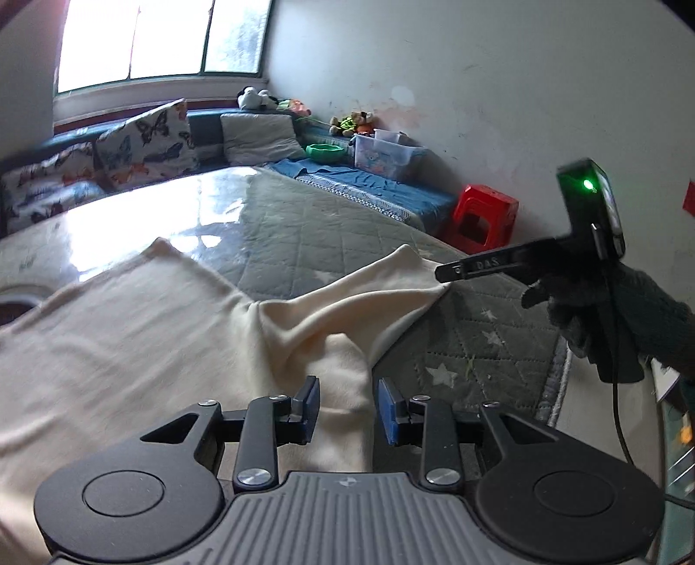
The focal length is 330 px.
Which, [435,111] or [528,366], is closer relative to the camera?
[528,366]

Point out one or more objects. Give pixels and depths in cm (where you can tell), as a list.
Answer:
- dark round inset [10,312]
- quilted grey table cover [304,226]: 42.8 cm

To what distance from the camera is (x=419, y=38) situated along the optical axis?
63.76 inches

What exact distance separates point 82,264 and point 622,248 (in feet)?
1.789

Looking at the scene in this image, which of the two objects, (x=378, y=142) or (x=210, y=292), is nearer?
(x=210, y=292)

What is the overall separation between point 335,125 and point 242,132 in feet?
2.300

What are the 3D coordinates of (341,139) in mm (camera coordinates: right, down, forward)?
(-70, -1244, 2177)

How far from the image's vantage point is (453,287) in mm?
358

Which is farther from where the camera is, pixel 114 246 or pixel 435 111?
pixel 435 111

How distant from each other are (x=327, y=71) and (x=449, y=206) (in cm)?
163.4

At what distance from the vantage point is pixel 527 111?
1.469 meters

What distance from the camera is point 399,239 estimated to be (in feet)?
1.446

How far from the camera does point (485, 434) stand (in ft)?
0.270

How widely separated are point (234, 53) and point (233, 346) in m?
3.363

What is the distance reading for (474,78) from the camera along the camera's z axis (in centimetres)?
156.3

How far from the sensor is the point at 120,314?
0.754 ft

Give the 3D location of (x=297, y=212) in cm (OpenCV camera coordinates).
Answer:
(-8.1, -14.3, 47.0)

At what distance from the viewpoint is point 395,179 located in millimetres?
1965
